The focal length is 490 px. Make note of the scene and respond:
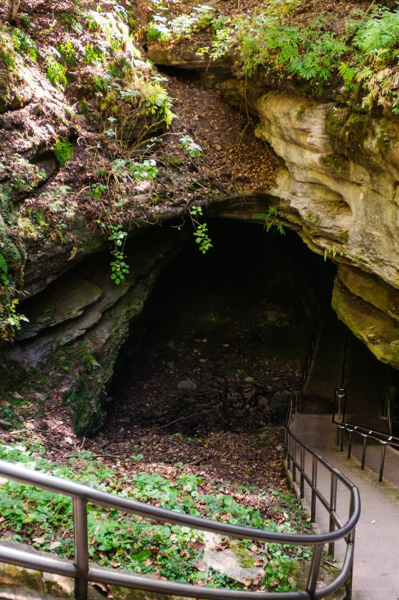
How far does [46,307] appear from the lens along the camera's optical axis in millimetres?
8881

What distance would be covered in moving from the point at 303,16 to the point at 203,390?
810 cm

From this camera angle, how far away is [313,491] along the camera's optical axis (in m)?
5.49

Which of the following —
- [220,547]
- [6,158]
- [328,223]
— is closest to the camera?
[220,547]

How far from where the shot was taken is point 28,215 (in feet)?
26.3

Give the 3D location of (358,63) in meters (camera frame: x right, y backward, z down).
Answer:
(2.59, -8.28, -3.81)

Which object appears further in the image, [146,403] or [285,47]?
[146,403]

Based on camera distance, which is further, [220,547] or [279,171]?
[279,171]

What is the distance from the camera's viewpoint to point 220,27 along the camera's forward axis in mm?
10699

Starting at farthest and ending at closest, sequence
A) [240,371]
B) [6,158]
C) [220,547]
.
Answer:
[240,371] → [6,158] → [220,547]

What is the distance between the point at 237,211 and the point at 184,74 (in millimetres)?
3259

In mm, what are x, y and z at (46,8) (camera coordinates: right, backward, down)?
(-2712, -9361, -5155)

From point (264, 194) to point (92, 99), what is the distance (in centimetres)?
389

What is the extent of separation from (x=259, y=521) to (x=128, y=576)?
2678mm

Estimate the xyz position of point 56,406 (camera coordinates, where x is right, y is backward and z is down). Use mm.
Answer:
(-2285, -7788, 1721)

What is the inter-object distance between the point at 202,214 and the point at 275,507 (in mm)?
6551

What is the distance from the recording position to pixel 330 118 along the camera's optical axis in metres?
8.91

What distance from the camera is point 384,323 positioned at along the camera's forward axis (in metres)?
10.3

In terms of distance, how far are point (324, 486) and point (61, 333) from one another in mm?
5203

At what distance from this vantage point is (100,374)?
939cm

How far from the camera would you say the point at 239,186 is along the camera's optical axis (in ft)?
35.1

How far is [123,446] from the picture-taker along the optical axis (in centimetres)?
835

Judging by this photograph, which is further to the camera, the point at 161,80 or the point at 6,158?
the point at 161,80
